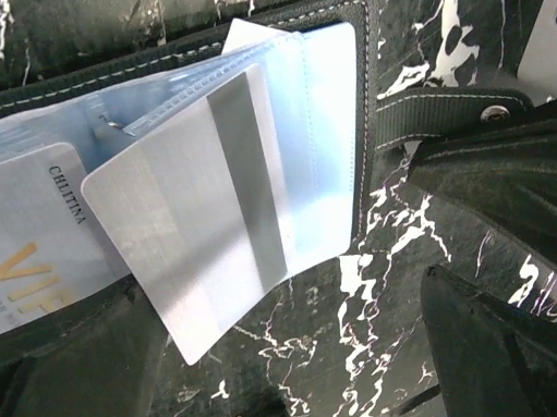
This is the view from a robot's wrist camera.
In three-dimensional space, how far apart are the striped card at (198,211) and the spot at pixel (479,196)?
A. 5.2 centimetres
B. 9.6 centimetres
B.

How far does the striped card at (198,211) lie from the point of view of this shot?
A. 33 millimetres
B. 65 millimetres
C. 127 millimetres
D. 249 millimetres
C.

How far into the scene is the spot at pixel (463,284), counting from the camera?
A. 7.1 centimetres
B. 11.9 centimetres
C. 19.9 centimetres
B.

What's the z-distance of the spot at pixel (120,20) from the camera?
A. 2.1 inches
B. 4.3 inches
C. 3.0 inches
B.

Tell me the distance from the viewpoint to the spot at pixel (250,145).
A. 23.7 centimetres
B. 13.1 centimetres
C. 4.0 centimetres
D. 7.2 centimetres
B.

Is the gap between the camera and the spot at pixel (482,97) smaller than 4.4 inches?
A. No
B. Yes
A.

